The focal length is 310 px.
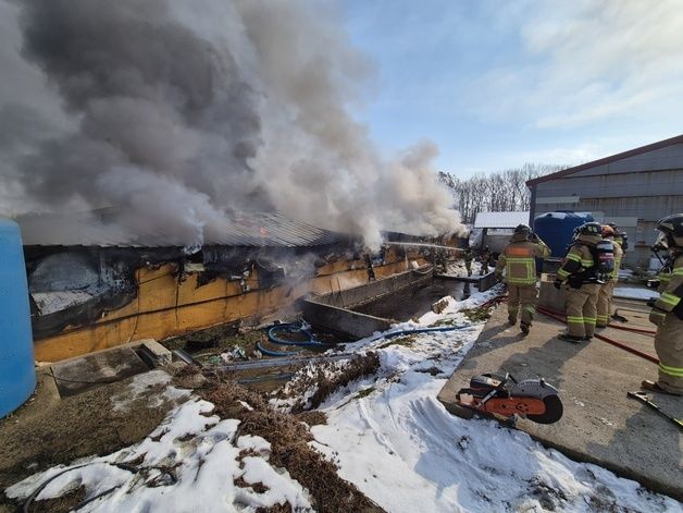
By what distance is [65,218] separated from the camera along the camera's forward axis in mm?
6387

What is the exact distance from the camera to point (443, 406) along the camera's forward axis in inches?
108

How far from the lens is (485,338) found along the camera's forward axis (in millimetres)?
4398

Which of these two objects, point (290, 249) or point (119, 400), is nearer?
point (119, 400)

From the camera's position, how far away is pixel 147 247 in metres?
5.78

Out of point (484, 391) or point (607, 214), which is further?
point (607, 214)

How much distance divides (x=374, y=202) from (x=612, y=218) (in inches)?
384

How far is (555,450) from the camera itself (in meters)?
2.28

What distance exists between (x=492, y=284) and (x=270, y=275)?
24.8ft

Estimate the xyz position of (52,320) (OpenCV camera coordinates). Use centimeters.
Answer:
(-448, 100, 484)

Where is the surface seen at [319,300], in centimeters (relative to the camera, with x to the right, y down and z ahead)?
(-65, 126, 906)

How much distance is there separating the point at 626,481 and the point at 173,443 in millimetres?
3032

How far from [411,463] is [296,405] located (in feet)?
6.88

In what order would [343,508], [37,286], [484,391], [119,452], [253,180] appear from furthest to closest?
[253,180]
[37,286]
[484,391]
[119,452]
[343,508]

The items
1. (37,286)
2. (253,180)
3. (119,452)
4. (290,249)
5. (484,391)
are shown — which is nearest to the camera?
(119,452)

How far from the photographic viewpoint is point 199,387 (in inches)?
116

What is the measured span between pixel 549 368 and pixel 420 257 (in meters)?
13.1

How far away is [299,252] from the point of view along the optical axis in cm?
906

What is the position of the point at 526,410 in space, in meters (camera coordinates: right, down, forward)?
(1.39, 1.15, 2.34)

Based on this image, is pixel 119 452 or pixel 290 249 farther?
pixel 290 249

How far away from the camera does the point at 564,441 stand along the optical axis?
2.30 m

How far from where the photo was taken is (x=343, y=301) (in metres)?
9.61

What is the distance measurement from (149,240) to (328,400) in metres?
4.54
